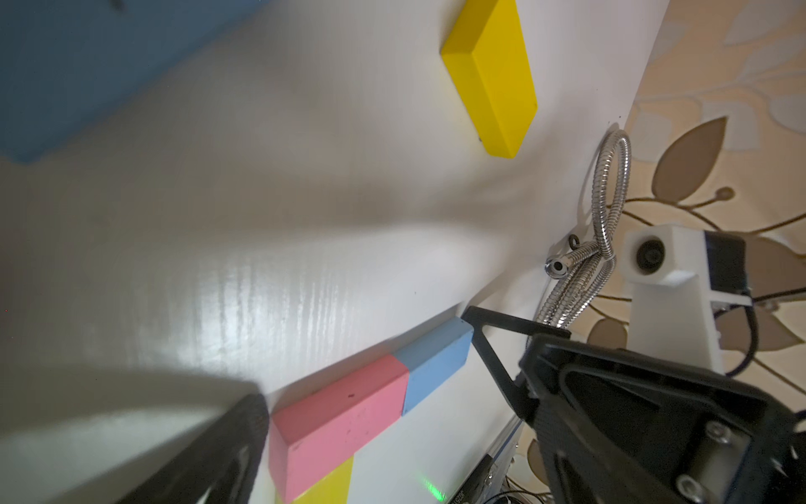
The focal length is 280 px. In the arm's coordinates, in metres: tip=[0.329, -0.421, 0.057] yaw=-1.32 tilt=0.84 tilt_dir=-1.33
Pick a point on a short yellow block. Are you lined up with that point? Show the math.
Short yellow block: pixel (485, 58)
Going straight down, the gripper lands at: (339, 353)
Offset right in the image ≈ 0.068 m
Offset up in the image ≈ 0.100 m
Image right, in the arm's axes = (cos(yaw), sin(yaw)) = (cos(-1.32), sin(-1.32)) = (0.248, -0.969)
Image up, in the arm's axes = (-sin(yaw), cos(yaw)) = (0.969, 0.248)
Move = offset right × image right + offset up × image up = 0.068 × (0.248, -0.969) + 0.100 × (0.969, 0.248) = (0.114, -0.041) m
Goal = tip + move = (0.329, -0.421) + (0.114, -0.041) = (0.443, -0.462) m
Distance to move = √(0.114² + (-0.041)²) = 0.121 m
Lined up (within 0.02 m)? 0.121 ≥ 0.02, so no
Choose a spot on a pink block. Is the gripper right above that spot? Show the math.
Pink block: pixel (323, 427)
Going straight down, the gripper lands at: (339, 353)
Offset right in the image ≈ -0.018 m
Offset up in the image ≈ -0.011 m
Image right, in the arm's axes = (cos(yaw), sin(yaw)) = (cos(-1.32), sin(-1.32)) = (0.248, -0.969)
Image up, in the arm's axes = (-sin(yaw), cos(yaw)) = (0.969, 0.248)
Move = offset right × image right + offset up × image up = -0.018 × (0.248, -0.969) + (-0.011) × (0.969, 0.248) = (-0.015, 0.015) m
Goal = tip + move = (0.329, -0.421) + (-0.015, 0.015) = (0.314, -0.406) m
Distance to move = √((-0.015)² + 0.015²) = 0.021 m
Lined up (within 0.02 m)? 0.021 ≥ 0.02, so no
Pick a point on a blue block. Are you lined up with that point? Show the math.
Blue block: pixel (435, 355)
Going straight down, the gripper lands at: (339, 353)
Offset right in the image ≈ 0.046 m
Offset up in the image ≈ -0.025 m
Image right, in the arm's axes = (cos(yaw), sin(yaw)) = (cos(-1.32), sin(-1.32)) = (0.248, -0.969)
Image up, in the arm's axes = (-sin(yaw), cos(yaw)) = (0.969, 0.248)
Move = offset right × image right + offset up × image up = 0.046 × (0.248, -0.969) + (-0.025) × (0.969, 0.248) = (-0.013, -0.051) m
Goal = tip + move = (0.329, -0.421) + (-0.013, -0.051) = (0.316, -0.472) m
Distance to move = √((-0.013)² + (-0.051)²) = 0.053 m
Lined up (within 0.02 m)? 0.053 ≥ 0.02, so no
